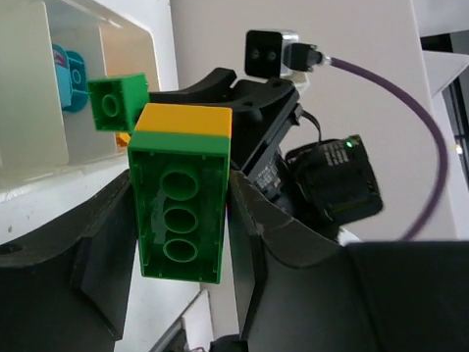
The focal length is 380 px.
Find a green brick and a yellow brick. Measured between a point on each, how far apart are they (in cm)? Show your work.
Green brick: at (179, 170), depth ≈ 12.2 cm
Yellow brick: at (159, 118), depth ≈ 13.4 cm
Gap in the image plane ≈ 1.9 cm
Depth gap = 13.4 − 12.2 = 1.2 cm
Distance = √(gap in the image plane² + depth gap²) = √(1.9² + 1.2²) = 2.2 cm
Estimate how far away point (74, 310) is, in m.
0.068
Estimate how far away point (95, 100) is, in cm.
21.6
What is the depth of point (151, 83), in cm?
44.8
